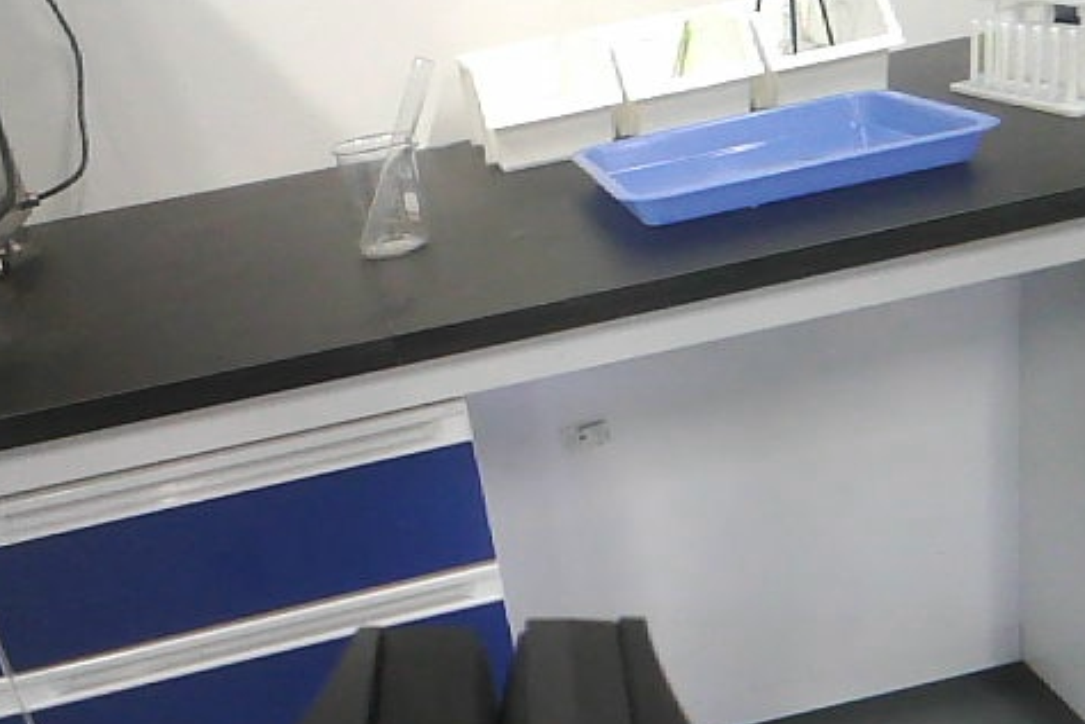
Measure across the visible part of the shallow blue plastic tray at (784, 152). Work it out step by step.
Actual span ≈ 32.6 cm
Opposite edges: (607, 189), (979, 112)
Span in the image = sqrt((979 - 607)^2 + (189 - 112)^2) = 380 px
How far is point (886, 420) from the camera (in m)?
1.326
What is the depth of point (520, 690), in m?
0.100
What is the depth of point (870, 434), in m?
1.329
